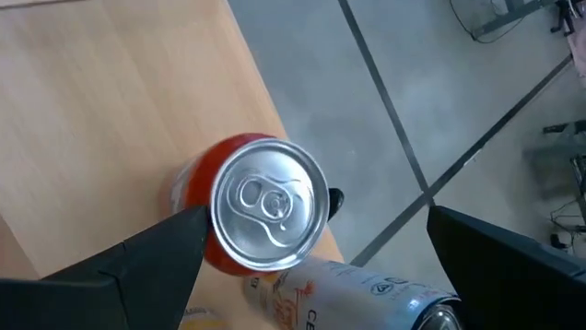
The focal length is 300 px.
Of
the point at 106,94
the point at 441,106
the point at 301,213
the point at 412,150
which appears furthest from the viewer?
the point at 441,106

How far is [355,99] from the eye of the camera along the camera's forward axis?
1.67 m

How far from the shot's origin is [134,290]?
6.5 cm

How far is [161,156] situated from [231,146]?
115 millimetres

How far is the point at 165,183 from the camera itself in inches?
8.46

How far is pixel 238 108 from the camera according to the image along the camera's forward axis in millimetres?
249

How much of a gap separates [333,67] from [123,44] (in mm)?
1507

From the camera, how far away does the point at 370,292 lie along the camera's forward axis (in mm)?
137

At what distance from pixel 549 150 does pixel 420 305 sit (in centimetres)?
342.1

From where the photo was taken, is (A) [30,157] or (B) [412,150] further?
(B) [412,150]

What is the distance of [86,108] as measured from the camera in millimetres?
196

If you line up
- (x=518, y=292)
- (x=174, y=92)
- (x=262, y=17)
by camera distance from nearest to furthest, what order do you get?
(x=518, y=292)
(x=174, y=92)
(x=262, y=17)

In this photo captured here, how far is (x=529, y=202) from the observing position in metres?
2.62

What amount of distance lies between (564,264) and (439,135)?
2198 mm

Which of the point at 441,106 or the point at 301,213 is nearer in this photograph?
the point at 301,213

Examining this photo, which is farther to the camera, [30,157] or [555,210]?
[555,210]

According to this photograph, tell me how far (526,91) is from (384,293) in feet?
11.64

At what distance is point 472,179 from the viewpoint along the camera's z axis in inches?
86.07

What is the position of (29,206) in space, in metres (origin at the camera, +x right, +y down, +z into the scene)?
(-0.155, 0.024, 0.177)

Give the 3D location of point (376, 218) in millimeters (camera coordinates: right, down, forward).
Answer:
(466, 301, 1660)

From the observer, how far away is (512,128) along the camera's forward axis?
8.486ft

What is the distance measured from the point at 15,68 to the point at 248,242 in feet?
0.60

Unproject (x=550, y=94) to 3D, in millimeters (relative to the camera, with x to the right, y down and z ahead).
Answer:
(2716, -744, 3072)
